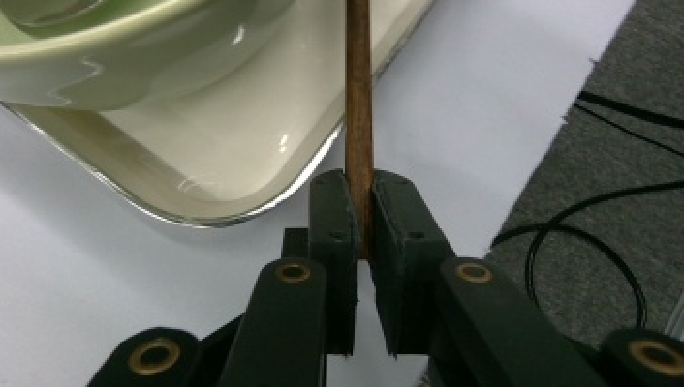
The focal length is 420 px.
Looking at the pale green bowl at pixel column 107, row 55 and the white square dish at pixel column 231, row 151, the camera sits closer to the pale green bowl.
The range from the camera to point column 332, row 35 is 13.3 cm.
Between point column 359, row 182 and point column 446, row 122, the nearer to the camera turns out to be point column 359, row 182.
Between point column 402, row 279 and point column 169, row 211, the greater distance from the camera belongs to point column 169, row 211.
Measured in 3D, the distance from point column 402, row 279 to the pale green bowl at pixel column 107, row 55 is 6.1 cm.
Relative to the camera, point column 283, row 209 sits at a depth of 12.3 cm.
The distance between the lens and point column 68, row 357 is 11.0 cm.
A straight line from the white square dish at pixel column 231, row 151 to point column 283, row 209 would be 2.3 cm long.
